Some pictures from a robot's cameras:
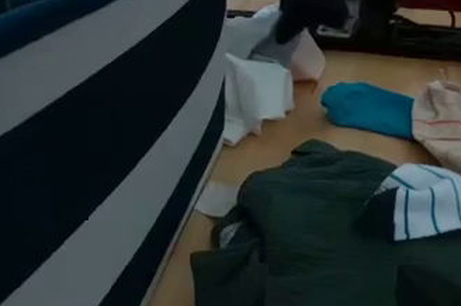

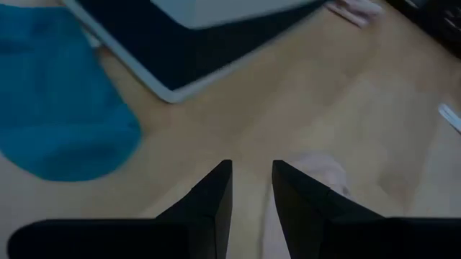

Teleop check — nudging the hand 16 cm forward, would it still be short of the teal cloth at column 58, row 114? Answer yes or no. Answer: No
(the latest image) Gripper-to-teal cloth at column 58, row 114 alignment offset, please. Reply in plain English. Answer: 14 cm to the left and 1 cm up in the end effector's frame.
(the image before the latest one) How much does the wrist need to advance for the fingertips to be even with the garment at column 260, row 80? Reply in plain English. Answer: Roughly 41 cm ahead of the tips.
